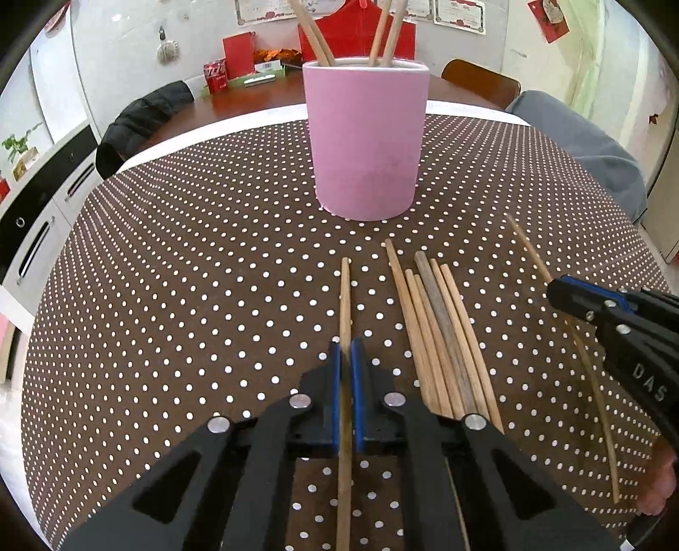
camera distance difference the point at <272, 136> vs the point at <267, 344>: 0.152 meters.
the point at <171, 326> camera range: 0.138 meters.
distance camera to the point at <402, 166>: 0.153 meters.
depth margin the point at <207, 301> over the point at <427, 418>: 0.081 meters.
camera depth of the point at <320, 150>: 0.153 meters.
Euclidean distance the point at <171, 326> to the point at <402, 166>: 0.179 meters.
